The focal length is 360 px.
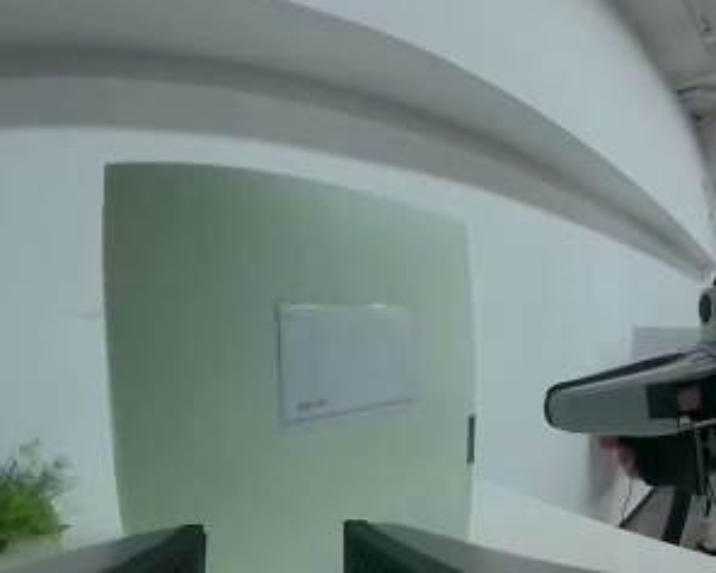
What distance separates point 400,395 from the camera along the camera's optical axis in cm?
21.6

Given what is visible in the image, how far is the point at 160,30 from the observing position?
46.2 cm

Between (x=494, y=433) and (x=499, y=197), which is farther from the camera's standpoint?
(x=499, y=197)

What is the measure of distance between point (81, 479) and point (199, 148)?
0.532 meters

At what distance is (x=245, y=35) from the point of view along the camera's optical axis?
1.716 feet

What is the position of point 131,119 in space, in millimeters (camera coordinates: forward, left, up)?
(477, 331, 272)

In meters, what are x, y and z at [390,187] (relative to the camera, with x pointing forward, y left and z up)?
(0.742, -0.068, 0.198)

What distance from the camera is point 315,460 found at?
174 millimetres

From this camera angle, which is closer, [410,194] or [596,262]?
[410,194]

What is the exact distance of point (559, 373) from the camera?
1040 mm

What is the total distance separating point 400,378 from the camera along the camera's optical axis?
0.217 metres

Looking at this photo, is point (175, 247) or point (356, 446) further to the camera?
point (356, 446)

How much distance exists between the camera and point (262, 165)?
0.590 m

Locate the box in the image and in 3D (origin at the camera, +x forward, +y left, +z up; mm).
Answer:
(347, 359), at (192, 5, -38)

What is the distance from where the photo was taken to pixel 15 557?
8.80 inches

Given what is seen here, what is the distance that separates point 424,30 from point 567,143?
1.910 ft

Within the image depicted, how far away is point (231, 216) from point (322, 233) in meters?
0.050

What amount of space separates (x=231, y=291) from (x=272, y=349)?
3.4 centimetres
